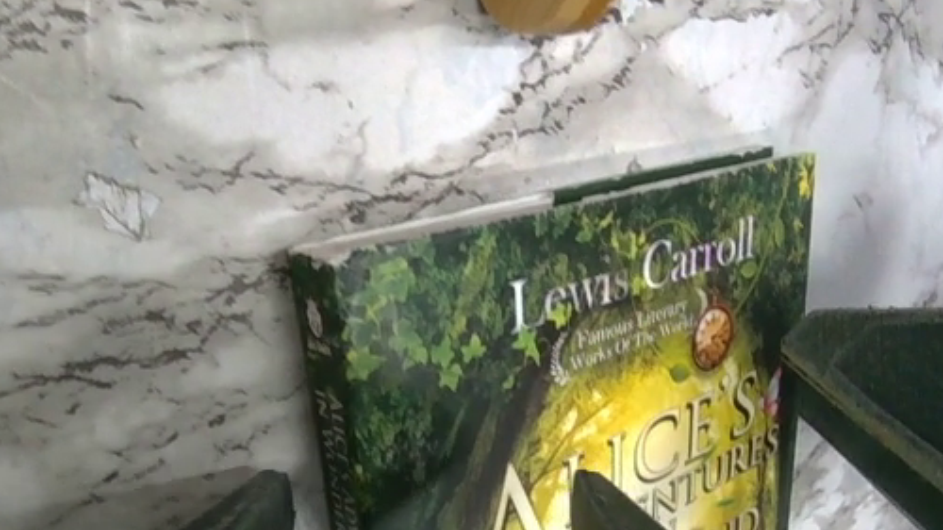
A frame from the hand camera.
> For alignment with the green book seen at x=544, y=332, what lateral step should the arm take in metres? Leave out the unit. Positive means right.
+0.024
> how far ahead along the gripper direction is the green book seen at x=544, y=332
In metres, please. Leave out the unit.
0.035
